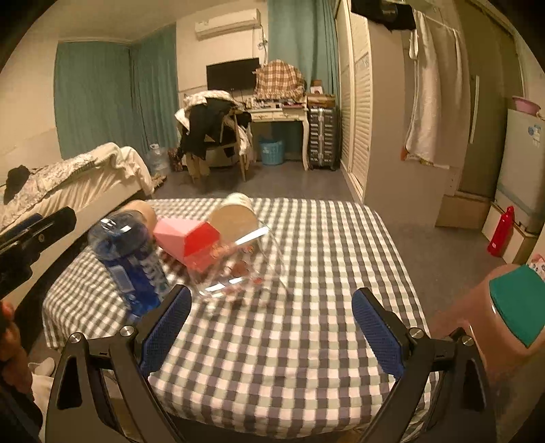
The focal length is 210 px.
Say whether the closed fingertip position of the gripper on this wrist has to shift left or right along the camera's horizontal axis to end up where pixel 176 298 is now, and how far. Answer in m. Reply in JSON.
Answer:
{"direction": "left", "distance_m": 0.047}

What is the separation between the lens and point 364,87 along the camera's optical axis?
3.857 feet

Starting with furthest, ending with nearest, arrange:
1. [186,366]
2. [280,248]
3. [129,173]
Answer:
[129,173], [280,248], [186,366]

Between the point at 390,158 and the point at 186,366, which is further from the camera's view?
the point at 390,158

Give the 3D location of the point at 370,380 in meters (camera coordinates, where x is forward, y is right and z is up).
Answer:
(0.134, 0.086, -0.134)

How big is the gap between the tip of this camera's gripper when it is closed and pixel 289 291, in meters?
0.116

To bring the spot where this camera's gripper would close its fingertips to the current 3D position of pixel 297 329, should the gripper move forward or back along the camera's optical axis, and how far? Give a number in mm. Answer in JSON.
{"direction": "forward", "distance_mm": 62}

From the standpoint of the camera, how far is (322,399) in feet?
0.415

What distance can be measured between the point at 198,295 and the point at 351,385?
0.632 ft

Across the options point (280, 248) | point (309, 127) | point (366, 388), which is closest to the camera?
point (366, 388)

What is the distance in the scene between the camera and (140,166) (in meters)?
1.361

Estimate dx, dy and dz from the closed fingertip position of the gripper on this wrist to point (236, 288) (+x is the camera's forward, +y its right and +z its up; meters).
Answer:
(0.081, -0.039, -0.025)

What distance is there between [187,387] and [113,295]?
0.174m

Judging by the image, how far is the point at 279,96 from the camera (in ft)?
6.850

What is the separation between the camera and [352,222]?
359mm

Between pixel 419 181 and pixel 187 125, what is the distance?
178.8 cm

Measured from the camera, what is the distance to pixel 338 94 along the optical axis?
2091mm

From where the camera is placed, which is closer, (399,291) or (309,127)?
(399,291)

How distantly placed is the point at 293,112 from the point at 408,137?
1393mm

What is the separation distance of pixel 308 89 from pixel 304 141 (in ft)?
2.488

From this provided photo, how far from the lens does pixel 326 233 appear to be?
33.4 centimetres

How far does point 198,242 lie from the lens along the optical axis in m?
0.251

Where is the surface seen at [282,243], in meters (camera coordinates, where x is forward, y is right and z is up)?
(0.318, 0.015, -0.022)

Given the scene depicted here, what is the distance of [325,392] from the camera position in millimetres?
132

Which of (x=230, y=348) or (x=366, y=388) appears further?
(x=230, y=348)

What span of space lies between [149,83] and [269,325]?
385.6 cm

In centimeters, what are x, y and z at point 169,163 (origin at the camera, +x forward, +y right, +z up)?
(254.4, -142.5, 89.8)
